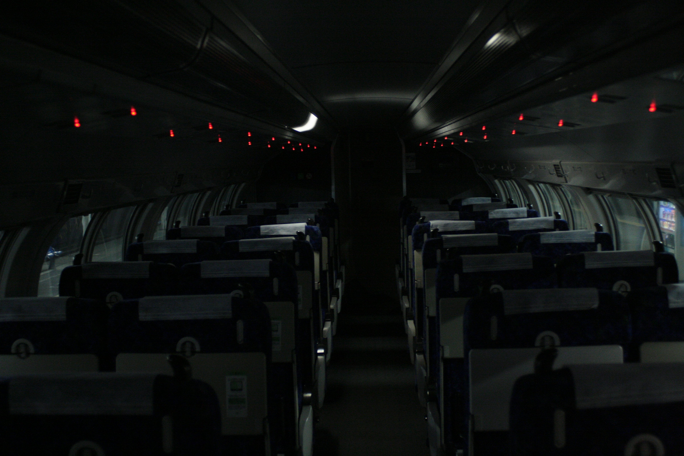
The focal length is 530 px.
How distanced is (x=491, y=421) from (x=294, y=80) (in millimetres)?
4600

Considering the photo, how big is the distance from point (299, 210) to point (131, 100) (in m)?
6.54

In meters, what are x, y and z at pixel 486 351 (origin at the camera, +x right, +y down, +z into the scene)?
(0.72, 0.62, 2.63)

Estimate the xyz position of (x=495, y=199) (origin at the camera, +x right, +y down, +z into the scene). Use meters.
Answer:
(3.50, -0.66, 12.04)

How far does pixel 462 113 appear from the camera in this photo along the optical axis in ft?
19.9

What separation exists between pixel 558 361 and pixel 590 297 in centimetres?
36

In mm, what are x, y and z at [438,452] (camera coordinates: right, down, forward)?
(672, 1565, 3668)

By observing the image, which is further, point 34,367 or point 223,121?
point 223,121

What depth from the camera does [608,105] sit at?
10.6ft

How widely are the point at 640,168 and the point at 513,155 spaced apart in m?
3.93

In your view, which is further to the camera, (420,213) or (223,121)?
(420,213)

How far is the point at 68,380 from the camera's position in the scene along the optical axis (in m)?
1.65

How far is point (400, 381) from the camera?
20.8 feet

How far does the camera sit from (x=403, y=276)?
953 centimetres

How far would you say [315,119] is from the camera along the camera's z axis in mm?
8883

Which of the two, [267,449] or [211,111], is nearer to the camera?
[267,449]

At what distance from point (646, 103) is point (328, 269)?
5.55 meters

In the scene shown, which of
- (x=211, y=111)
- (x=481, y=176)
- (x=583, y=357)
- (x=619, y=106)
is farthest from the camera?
(x=481, y=176)

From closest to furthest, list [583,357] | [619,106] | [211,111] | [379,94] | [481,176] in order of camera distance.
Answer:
[583,357]
[619,106]
[211,111]
[379,94]
[481,176]

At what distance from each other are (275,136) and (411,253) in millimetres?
2634

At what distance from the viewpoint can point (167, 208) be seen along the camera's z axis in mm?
10516

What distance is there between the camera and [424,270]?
4.85m

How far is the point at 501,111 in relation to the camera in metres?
4.66
